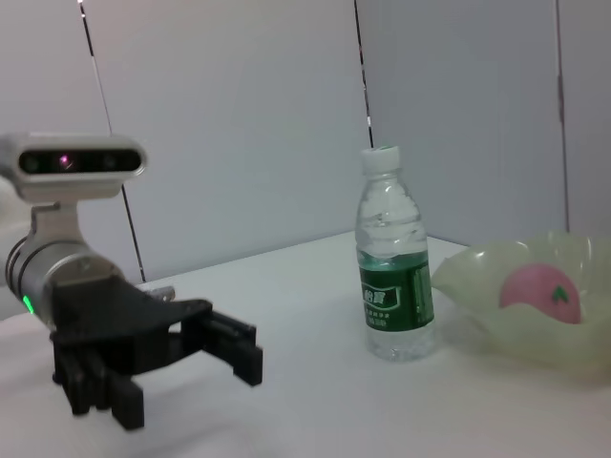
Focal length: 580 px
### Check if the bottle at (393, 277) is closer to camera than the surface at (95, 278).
No

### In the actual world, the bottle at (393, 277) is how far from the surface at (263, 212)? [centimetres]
About 48.0 cm

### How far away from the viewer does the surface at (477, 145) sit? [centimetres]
About 73.2 cm

